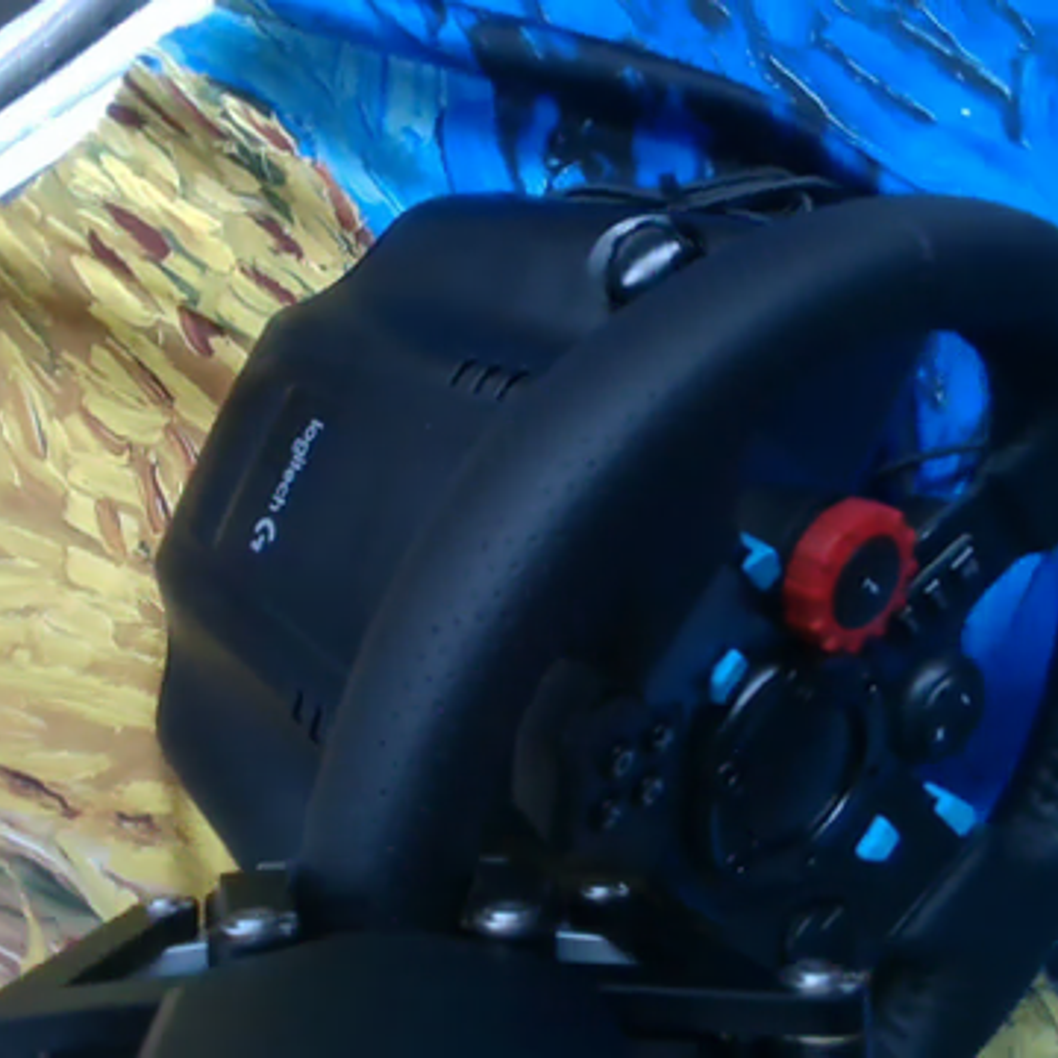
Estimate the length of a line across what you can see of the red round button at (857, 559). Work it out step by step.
Real span ≈ 3.4 cm
Opposite edges: (814, 645), (884, 506)
Span in the image = √((884 - 814)² + (645 - 506)²) = 156 px
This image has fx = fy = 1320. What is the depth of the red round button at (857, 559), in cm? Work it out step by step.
Distance from the camera = focal length · real span / span in the image = 1320 · 3.4 / 156 = 28.8 cm
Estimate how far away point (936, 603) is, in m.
0.319
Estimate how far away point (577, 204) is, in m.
0.413
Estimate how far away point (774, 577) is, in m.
0.292
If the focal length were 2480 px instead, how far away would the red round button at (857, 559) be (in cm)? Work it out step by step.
Distance from the camera = focal length · real span / span in the image = 2480 · 3.4 / 156 = 54.1 cm
